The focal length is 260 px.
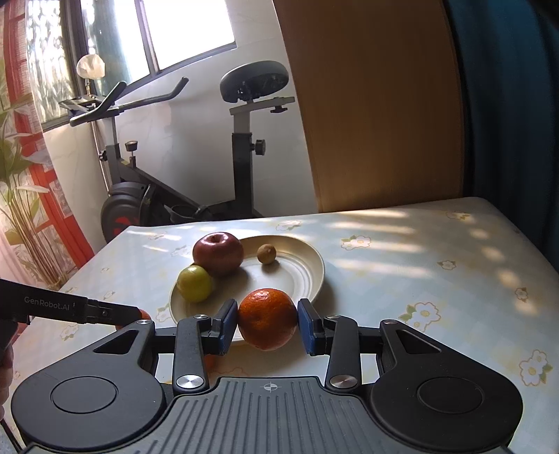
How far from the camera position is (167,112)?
1058 millimetres

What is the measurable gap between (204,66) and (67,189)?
0.889 m

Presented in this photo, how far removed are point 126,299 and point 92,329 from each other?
3.09 inches

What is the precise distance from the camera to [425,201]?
455 millimetres

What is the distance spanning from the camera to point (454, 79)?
1.012 feet

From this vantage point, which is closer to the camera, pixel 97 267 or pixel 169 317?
pixel 169 317

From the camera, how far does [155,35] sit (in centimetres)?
94.7

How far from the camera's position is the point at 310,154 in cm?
46.8

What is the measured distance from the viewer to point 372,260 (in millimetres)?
329

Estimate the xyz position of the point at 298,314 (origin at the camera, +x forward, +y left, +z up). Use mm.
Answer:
(134, -16, -37)

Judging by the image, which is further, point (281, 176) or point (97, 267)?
point (281, 176)

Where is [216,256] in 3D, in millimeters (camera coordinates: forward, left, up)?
(335, 68, -16)

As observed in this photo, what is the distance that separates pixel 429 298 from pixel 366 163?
0.292m

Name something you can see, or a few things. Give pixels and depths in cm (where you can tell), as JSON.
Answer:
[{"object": "dark blue curtain", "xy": [507, 105]}, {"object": "exercise bike", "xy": [182, 196], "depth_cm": 96.3}, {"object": "wooden panel", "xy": [377, 105], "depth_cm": 38.1}]

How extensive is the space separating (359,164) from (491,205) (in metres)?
0.287

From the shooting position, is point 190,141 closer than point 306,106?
No

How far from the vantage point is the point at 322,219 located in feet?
1.496

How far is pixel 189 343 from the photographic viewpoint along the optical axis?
79 mm
